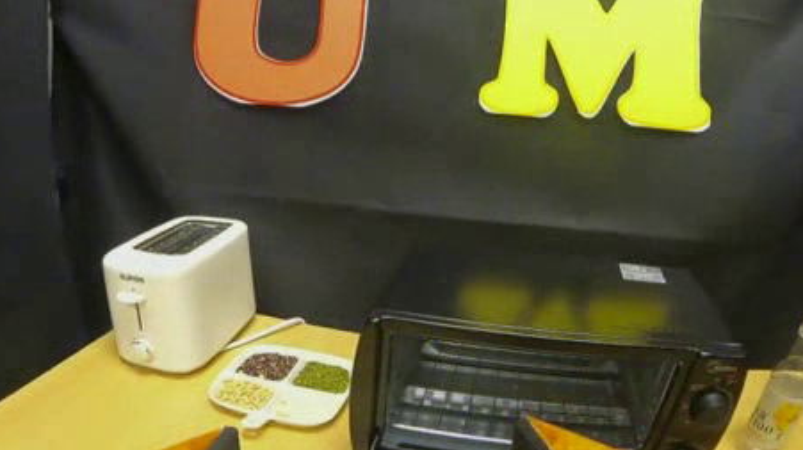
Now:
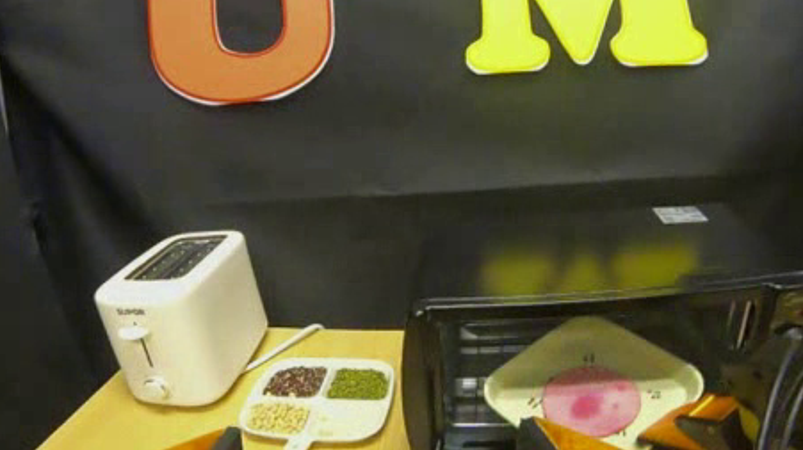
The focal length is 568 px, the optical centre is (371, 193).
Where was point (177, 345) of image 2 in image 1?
[168, 315]
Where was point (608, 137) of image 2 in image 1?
[599, 190]
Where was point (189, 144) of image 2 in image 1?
[214, 136]
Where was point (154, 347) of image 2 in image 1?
[146, 313]
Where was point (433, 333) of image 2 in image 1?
[385, 340]
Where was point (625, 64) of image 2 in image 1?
[628, 123]
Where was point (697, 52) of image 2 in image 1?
[700, 121]
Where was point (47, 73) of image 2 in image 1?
[95, 49]
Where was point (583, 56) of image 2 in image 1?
[589, 109]
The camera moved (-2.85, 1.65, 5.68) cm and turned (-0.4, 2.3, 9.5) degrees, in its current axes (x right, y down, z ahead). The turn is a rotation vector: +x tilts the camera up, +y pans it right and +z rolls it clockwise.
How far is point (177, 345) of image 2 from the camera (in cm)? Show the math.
In image 1: (168, 315)
Lens distortion: too large to triangulate
Depth by eye ≈ 47.4 cm
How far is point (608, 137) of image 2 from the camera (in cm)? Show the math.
In image 1: (599, 190)
Lens distortion: too large to triangulate
Depth by eye ≈ 63.9 cm
